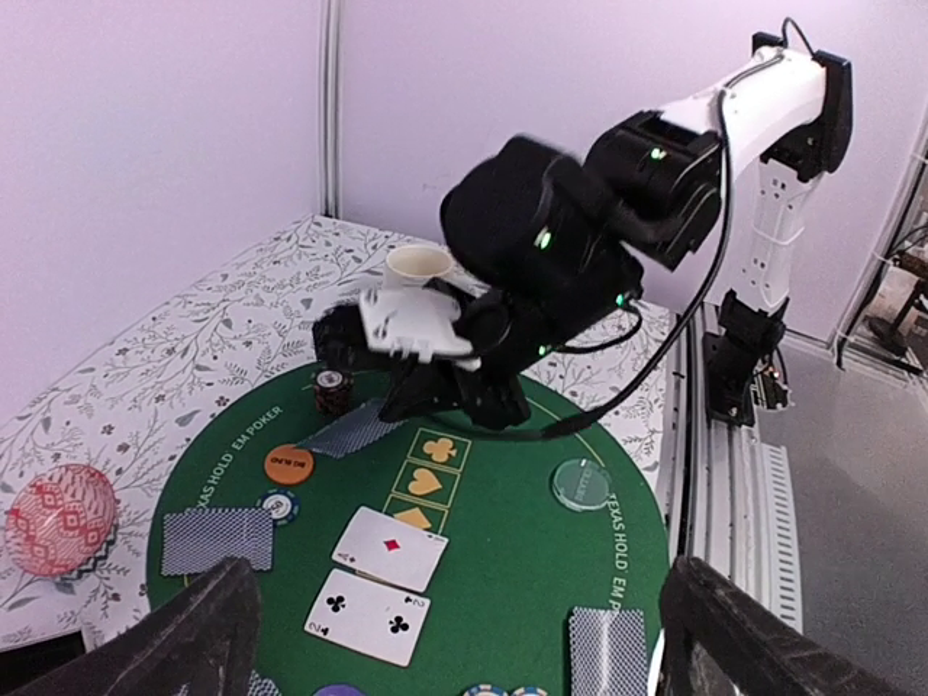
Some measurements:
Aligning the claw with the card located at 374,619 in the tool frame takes 0.07m left and 0.25m down.
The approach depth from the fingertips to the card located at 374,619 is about 0.15m.
